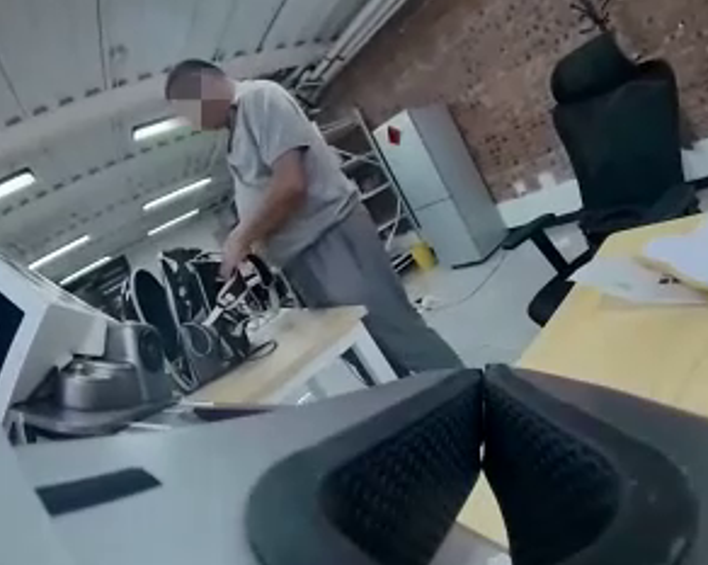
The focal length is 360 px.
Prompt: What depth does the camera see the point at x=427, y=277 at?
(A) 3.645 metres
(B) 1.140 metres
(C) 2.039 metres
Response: (A)

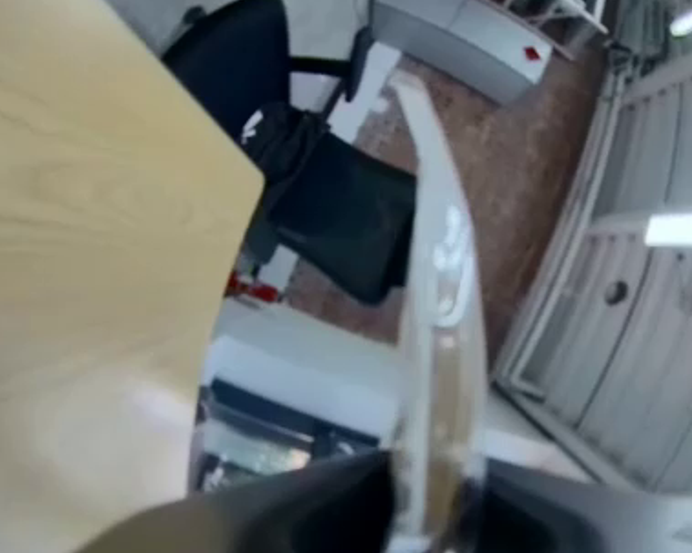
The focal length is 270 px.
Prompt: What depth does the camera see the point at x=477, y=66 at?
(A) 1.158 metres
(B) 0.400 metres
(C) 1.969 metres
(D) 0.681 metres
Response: (C)

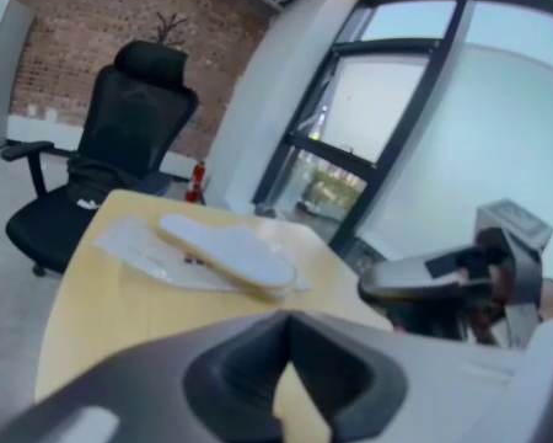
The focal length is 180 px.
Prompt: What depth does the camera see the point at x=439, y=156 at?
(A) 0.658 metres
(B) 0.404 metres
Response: (A)

